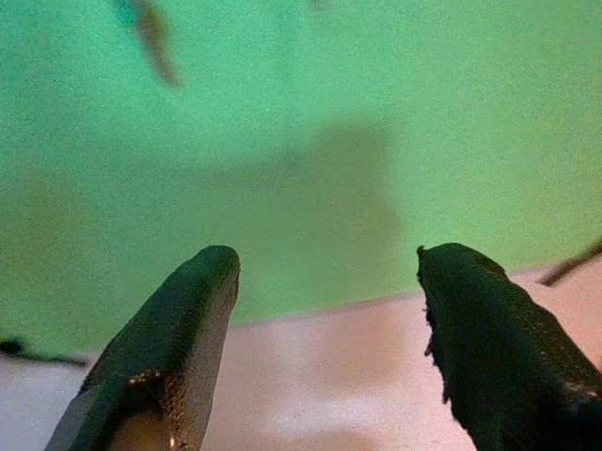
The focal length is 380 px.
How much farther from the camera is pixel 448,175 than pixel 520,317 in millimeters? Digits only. 198
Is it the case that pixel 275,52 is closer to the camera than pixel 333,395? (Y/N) Y
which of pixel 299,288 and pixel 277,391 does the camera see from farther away pixel 277,391
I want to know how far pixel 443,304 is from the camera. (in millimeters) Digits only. 86
